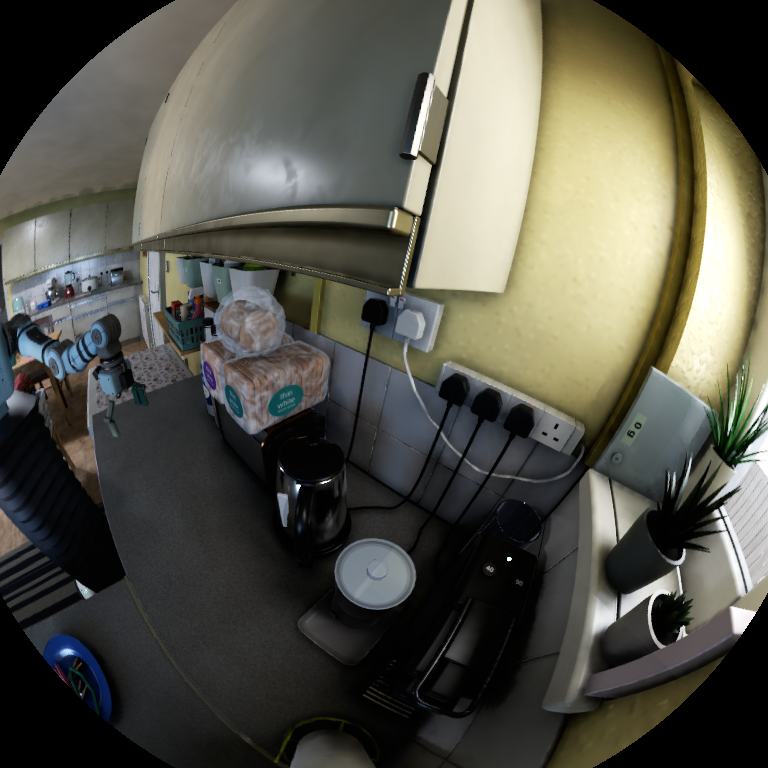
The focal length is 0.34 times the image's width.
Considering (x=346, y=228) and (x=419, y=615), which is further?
(x=419, y=615)

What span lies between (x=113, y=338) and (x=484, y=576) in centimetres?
78.0

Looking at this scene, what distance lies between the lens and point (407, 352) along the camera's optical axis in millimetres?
486

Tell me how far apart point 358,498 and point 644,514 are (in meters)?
0.556

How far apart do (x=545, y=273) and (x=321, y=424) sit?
1.678 ft

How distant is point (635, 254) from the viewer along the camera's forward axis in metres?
0.215

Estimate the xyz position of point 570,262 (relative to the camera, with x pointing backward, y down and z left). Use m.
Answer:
(-0.282, -0.173, -0.266)

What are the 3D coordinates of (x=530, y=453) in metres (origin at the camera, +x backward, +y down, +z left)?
(-0.399, 0.121, -0.255)

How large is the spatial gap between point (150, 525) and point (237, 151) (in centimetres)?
65.8

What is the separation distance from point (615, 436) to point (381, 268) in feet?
1.135

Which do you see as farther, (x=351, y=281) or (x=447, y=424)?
(x=447, y=424)

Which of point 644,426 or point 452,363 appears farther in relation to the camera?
point 452,363

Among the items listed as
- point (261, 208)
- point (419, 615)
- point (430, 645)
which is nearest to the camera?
point (261, 208)

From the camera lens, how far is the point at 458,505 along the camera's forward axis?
51.8cm

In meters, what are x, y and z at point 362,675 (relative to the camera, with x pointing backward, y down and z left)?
(-0.231, 0.464, 0.034)

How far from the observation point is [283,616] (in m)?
0.301

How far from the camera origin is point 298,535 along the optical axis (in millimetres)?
298

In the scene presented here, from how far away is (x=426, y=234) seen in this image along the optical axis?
0.364ft

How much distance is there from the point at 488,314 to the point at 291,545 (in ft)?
1.777

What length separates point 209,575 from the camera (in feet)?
1.046

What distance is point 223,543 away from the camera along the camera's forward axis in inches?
15.28

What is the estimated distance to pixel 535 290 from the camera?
32.6 centimetres

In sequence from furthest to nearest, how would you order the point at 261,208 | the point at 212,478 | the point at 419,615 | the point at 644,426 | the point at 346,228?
the point at 212,478 > the point at 419,615 > the point at 644,426 > the point at 261,208 > the point at 346,228
